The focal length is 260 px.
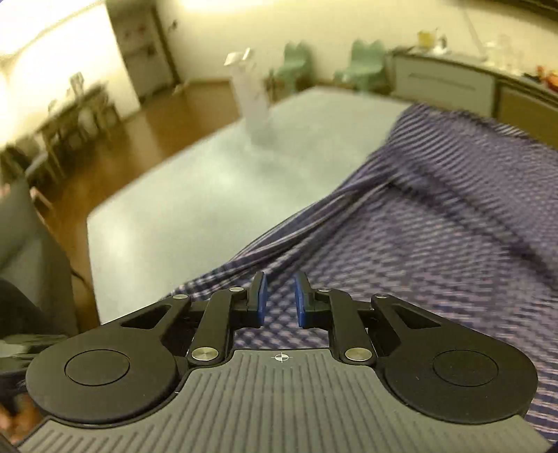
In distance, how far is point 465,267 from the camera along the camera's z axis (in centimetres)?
27.5

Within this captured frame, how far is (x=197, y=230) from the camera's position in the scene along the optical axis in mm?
457

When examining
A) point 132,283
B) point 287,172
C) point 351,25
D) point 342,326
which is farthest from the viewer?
point 351,25

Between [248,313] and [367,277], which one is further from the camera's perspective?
[367,277]

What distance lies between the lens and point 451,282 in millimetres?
267

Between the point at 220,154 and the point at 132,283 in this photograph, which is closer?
the point at 132,283

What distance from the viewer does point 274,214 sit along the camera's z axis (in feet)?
1.47

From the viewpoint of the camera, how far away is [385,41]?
3.780 feet

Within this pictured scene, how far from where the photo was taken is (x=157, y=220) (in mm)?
511

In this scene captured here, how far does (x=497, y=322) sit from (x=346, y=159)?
44.5cm

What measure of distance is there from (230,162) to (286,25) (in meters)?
1.51

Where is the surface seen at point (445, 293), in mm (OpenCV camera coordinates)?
(190, 71, 258)

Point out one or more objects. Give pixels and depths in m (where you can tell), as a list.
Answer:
- shirt (436, 236): 0.323 m
- table (195, 208): 0.511 m
- long sideboard (450, 83)

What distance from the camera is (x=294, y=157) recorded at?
60.1 centimetres

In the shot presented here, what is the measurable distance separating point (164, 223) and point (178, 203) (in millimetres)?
65

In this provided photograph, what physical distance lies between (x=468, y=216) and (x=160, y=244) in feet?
1.74

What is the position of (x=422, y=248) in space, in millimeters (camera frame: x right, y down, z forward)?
(185, 21, 314)

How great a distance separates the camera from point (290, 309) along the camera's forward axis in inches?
11.45
